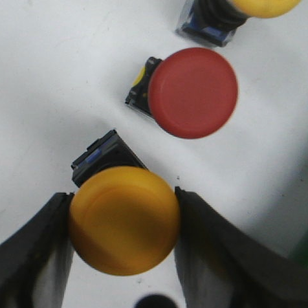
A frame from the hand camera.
The span of the yellow button located at (123, 224) from edge to edge is 0.039 m.
The red button located at (192, 91) measures 0.038 m across.
The Euclidean distance from the yellow button located at (123, 224) to the red button located at (192, 91) measures 0.060 m.
The red button located at (192, 91) appears at a camera distance of 0.130 m.
